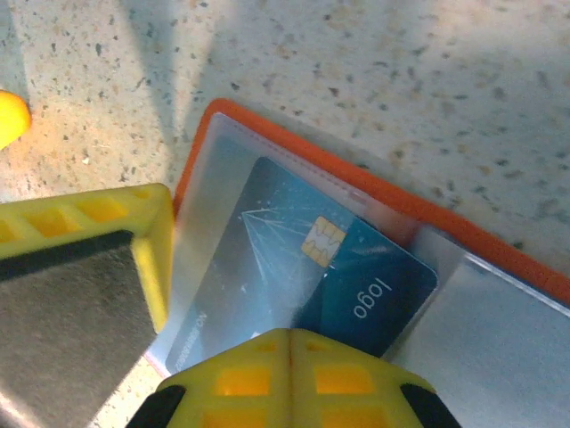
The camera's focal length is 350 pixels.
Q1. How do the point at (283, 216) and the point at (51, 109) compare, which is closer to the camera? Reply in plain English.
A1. Of the point at (283, 216) and the point at (51, 109), the shallower in depth is the point at (283, 216).

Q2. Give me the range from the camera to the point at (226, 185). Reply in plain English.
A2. Measured from the camera, the point at (226, 185) is 4.2 inches away.

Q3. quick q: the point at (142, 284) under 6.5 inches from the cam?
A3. Yes

